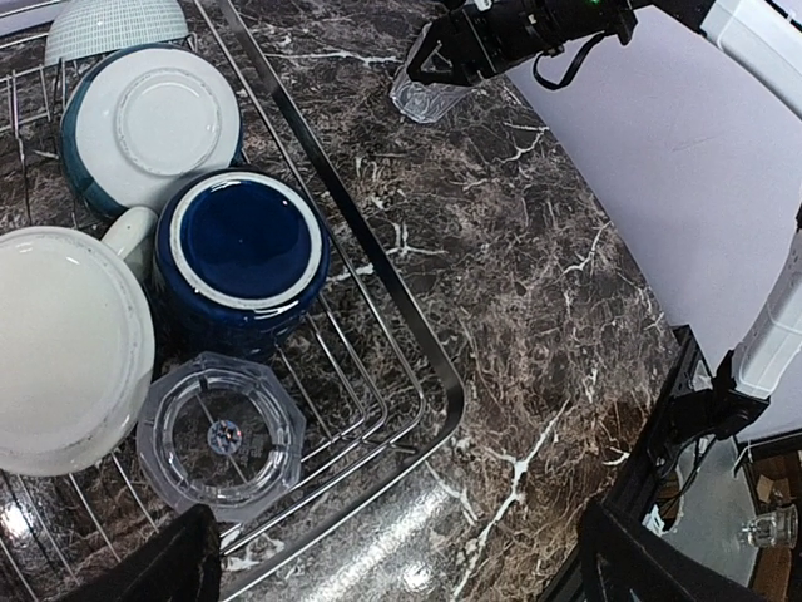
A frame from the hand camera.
For the part of the white patterned bowl seen at (90,28) to be deleted by the crop, which half of the frame should be trimmed off, left or right? left
To set a sponge in the same half of the image as the dark blue mug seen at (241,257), should the robot put it in the right or left half? left
From the camera's view, if a tape measure were pulled out from the gripper to reach the dark blue mug, which way would it extend, right or left? left
Gust hitting the white patterned bowl seen at (90,28) on its outward-facing side: would it move right or left in the photo? right
